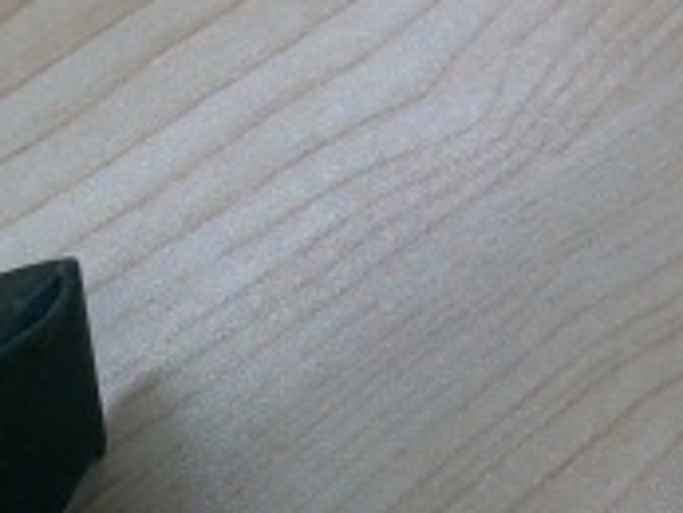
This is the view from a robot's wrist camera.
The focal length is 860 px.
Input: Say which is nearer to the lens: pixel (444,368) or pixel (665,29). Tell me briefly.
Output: Pretty sure it's pixel (444,368).
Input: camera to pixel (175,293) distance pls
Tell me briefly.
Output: The depth is 0.108 meters.
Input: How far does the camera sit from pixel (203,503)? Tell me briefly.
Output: It's roughly 0.095 meters from the lens.
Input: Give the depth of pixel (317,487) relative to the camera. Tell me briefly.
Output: 0.095 meters, roughly.
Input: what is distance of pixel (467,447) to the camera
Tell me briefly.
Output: Estimated at 0.097 meters.
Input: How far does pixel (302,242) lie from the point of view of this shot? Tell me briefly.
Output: The camera is 0.110 meters from pixel (302,242).
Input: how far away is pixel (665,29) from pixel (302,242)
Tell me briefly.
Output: About 0.062 meters apart.
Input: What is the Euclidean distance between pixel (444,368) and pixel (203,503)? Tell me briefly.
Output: About 0.032 meters apart.
